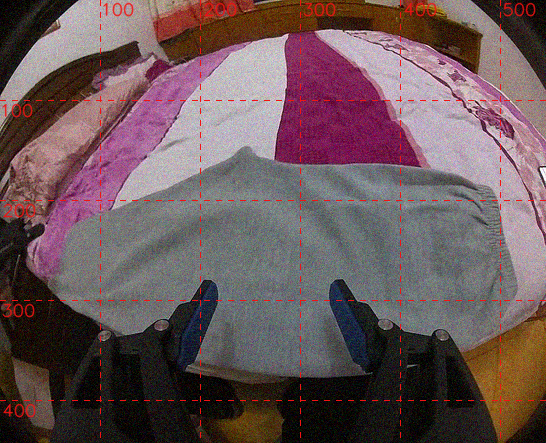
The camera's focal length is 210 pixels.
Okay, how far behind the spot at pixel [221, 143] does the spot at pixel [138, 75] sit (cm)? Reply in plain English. I'd say 74.9 centimetres.
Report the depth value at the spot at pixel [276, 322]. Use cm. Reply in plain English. 14.5 centimetres.
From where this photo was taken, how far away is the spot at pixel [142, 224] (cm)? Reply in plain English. I'd say 22.4 centimetres.
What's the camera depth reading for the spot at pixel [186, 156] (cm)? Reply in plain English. It's roughly 29.5 centimetres from the lens.
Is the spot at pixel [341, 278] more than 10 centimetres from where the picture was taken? yep
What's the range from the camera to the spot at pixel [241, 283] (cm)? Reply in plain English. 16.5 centimetres, roughly.
